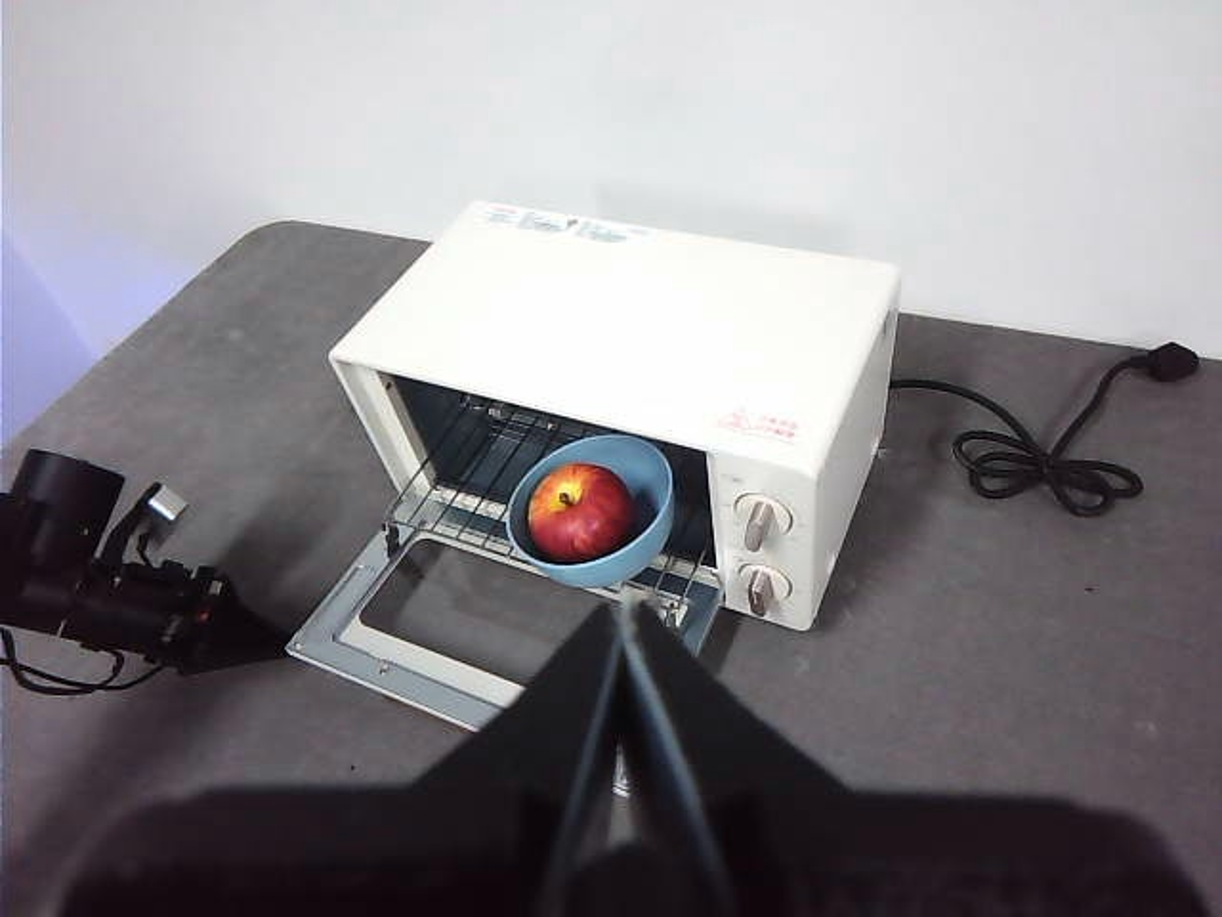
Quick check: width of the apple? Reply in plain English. Approximately 0.069 m.
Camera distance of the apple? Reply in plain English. Around 0.570 m.
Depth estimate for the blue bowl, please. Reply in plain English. Looks like 0.610 m.
